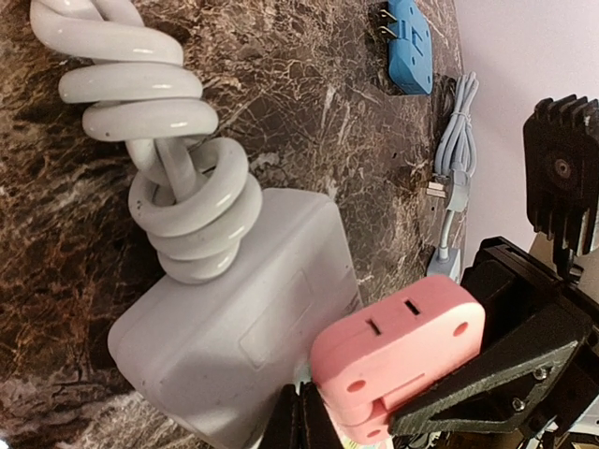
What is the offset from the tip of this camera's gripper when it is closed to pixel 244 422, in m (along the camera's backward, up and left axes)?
(0.014, -0.002, 0.016)

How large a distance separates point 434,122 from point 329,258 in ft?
0.791

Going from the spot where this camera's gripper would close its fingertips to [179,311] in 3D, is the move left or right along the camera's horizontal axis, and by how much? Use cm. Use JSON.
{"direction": "left", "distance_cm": 2.9}

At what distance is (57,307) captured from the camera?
65mm

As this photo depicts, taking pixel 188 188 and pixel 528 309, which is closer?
pixel 188 188

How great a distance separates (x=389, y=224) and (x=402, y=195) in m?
0.029

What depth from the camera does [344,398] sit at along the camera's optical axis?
0.086 m

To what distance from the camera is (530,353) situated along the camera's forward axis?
0.084 meters

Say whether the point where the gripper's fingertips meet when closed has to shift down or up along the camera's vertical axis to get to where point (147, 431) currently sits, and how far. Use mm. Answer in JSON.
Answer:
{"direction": "down", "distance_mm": 17}

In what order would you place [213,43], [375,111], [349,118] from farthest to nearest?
1. [375,111]
2. [349,118]
3. [213,43]

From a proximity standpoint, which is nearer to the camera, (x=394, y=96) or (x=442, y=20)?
(x=394, y=96)

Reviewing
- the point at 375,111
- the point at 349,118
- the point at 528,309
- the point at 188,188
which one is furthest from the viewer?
the point at 375,111

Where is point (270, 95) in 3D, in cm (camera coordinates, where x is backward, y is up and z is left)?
(-11.3, 4.8, 0.8)

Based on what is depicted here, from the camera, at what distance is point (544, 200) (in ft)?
0.322

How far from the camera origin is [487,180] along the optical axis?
48.2 centimetres

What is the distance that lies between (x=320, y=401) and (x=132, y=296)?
0.196 feet

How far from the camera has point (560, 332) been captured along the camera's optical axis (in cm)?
8.4

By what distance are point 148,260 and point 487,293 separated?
0.131m

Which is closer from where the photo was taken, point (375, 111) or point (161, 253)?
point (161, 253)

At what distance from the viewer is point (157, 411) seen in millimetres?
91

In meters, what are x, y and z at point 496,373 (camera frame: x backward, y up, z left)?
(-0.085, -0.050, -0.069)

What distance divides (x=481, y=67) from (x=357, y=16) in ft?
1.330

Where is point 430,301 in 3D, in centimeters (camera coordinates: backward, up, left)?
(-8.6, -2.2, -4.1)

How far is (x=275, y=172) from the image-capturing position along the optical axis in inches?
4.77

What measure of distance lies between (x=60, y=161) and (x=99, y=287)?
0.113 ft

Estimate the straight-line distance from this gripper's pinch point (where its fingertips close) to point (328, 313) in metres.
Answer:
0.029

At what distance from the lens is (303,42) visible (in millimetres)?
123
